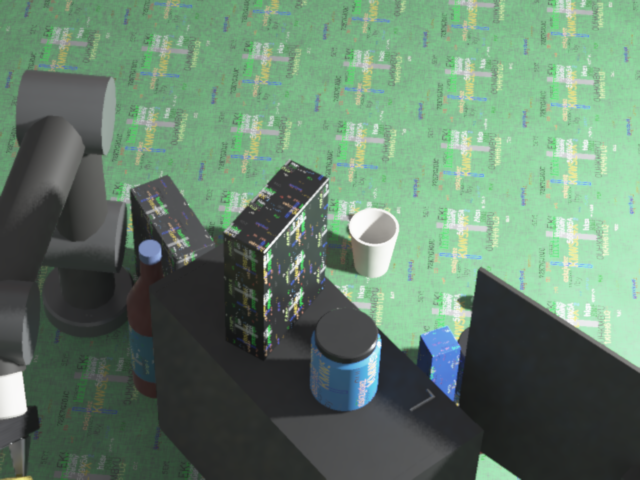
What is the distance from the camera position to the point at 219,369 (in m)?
2.426

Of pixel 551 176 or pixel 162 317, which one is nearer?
pixel 162 317

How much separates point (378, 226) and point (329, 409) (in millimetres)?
600

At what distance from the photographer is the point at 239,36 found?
3275mm

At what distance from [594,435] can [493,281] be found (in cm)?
24.6

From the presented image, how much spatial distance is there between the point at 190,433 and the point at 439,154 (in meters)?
0.730

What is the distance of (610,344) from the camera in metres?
2.860

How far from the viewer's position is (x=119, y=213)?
2.720 m

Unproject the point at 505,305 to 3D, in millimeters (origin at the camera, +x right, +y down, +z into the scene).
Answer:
(234, 83, 2366)

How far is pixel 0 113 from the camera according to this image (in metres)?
3.141

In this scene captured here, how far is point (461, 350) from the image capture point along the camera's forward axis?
2.723 m

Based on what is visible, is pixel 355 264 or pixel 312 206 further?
pixel 355 264

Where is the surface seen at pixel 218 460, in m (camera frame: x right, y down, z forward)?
(-0.141, 0.306, 2.599)

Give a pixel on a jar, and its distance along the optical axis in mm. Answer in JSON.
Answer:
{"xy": [345, 359], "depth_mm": 2293}

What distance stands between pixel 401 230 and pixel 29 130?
728mm

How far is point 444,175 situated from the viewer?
121.10 inches

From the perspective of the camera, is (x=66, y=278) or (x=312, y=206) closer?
(x=312, y=206)

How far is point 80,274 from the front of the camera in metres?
2.769
